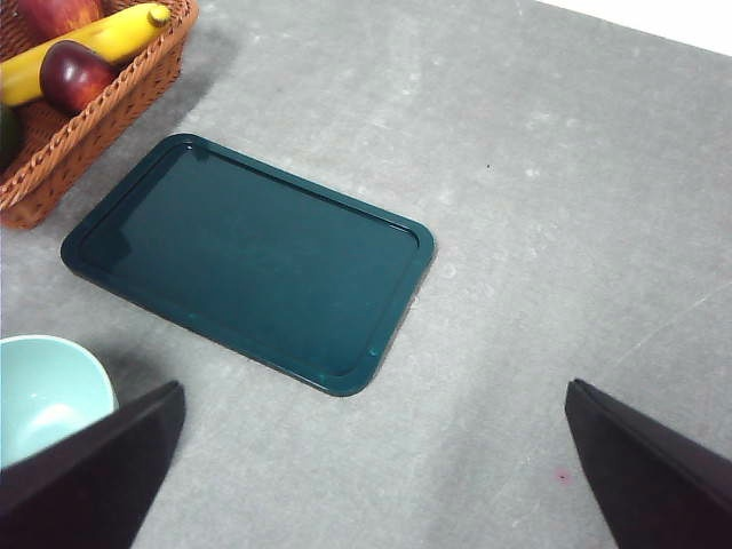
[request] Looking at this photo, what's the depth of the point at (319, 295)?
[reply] Approximately 39.9 centimeters.
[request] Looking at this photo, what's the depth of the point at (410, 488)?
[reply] Approximately 33.2 centimeters.
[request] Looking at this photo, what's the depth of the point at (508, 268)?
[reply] Approximately 42.6 centimeters.
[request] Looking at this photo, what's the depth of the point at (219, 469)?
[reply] Approximately 33.3 centimeters.
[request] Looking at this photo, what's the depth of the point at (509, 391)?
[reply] Approximately 36.9 centimeters.
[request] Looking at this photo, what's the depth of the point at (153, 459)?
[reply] Approximately 10.9 centimeters.
